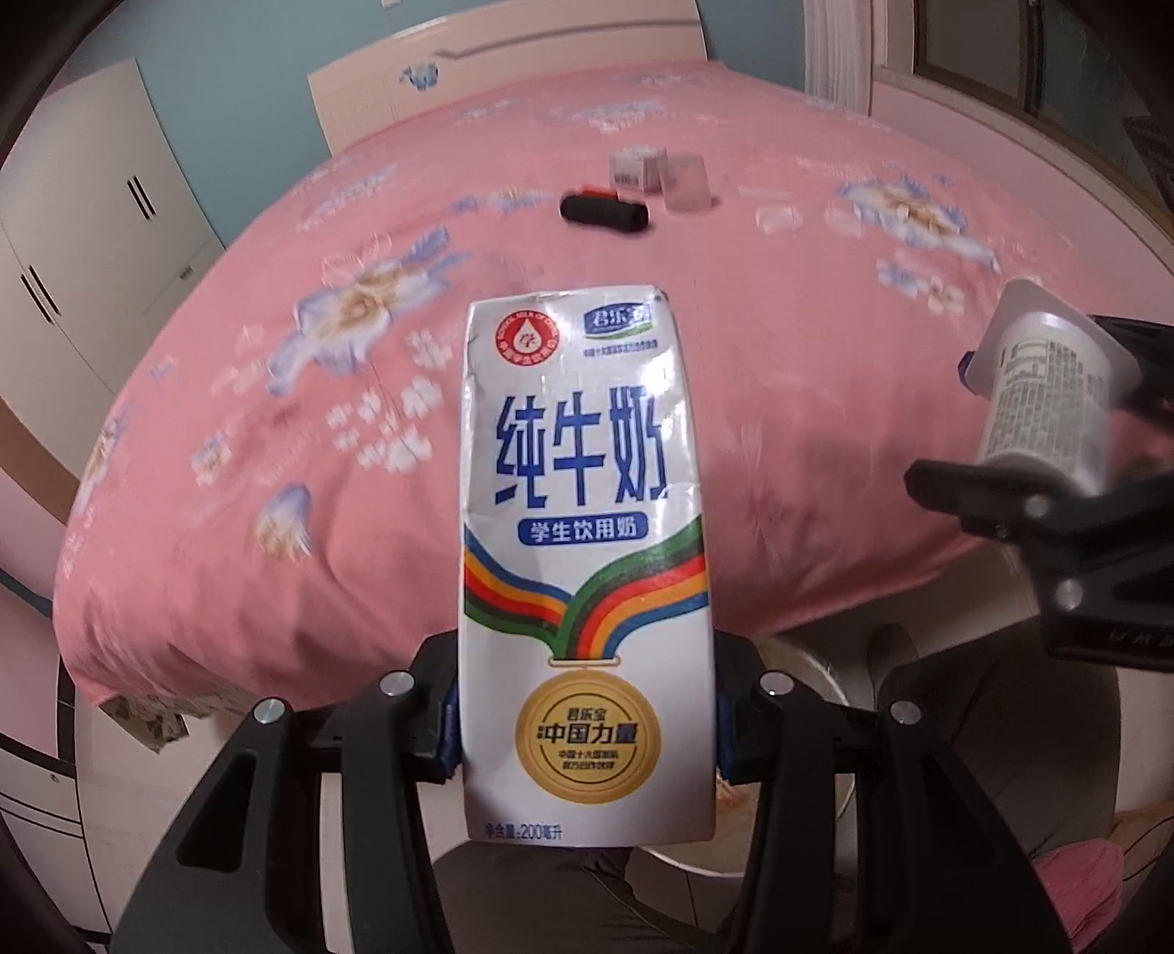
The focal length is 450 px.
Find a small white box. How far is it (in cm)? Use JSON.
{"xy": [635, 169], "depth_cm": 38.2}
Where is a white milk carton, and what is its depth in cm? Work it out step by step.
Location: (584, 529)
Endpoints: (462, 570), (705, 564)
Apparent size = sqrt((705 - 462)^2 + (570 - 564)^2) = 243 px
Physical size: about 4.5 cm
Distance = focal length * physical size / apparent size = 450 * 4.5 / 243 = 8.3 cm
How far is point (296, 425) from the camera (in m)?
0.285
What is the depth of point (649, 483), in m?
0.084
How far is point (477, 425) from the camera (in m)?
0.089
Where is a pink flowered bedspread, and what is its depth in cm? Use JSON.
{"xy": [783, 379], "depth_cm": 23.0}
